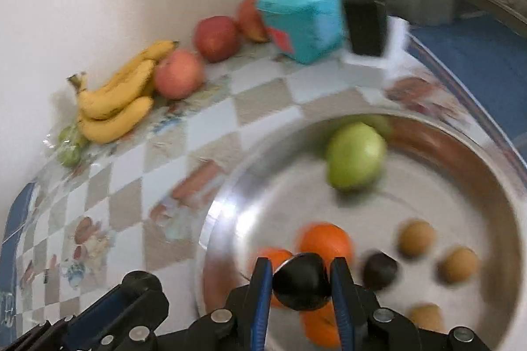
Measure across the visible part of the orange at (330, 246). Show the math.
Real span ~ 3.6 cm
Edge pixels: (304, 229), (351, 260)
Apparent span = sqrt((351 - 304)**2 + (260 - 229)**2) = 56 px
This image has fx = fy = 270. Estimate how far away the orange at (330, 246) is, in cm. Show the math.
Depth = focal length * real span / apparent span = 270 * 3.6 / 56 = 17.4 cm
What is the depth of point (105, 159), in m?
0.337
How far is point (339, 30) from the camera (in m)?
0.282
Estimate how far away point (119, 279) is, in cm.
23.4
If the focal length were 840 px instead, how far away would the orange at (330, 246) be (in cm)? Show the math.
Depth = focal length * real span / apparent span = 840 * 3.6 / 56 = 54.0 cm
